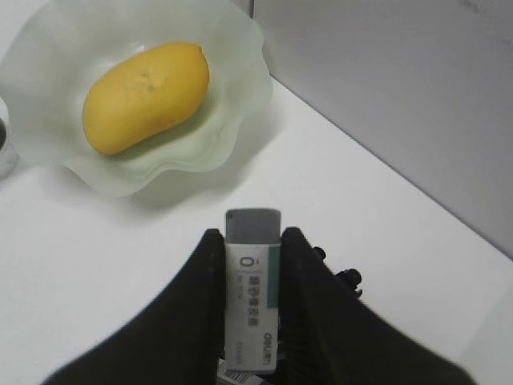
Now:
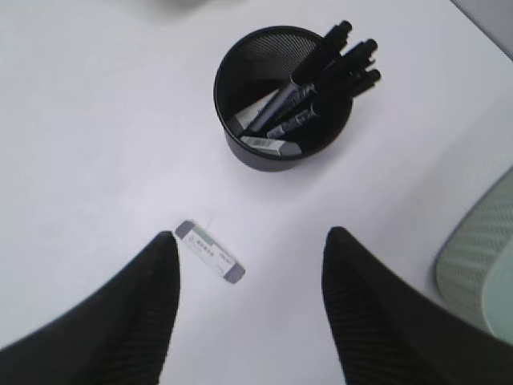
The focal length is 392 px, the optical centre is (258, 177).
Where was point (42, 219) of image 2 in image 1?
out of view
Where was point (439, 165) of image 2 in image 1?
out of view
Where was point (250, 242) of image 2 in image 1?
out of view
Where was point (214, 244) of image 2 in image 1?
out of view
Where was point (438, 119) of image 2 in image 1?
[455, 334]
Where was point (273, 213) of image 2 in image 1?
out of view
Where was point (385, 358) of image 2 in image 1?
on the gripper
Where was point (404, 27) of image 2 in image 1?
[399, 227]
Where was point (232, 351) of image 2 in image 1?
out of view
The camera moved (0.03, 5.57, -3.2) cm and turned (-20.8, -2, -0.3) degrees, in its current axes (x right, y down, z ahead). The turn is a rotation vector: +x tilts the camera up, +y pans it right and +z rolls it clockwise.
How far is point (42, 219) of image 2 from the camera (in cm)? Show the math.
Match in image 1: out of view, so can't triangulate
Depth: about 32.6 cm
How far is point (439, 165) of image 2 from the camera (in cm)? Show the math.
Match in image 1: out of view, so can't triangulate
Depth: about 33.7 cm
